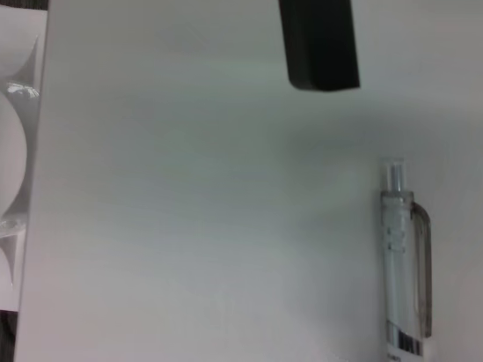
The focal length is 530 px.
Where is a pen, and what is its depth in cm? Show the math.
Pixel: (406, 274)
Opposite edges: (383, 262), (431, 259)
Size in the image = √((431 - 383)² + (262 - 259)²) = 48 px
Real size ≈ 1.6 cm
Distance = focal length · real size / size in the image = 530 · 1.6 / 48 = 17.7 cm
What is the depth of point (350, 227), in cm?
18.2
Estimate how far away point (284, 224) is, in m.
0.183
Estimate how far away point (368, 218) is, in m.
0.182
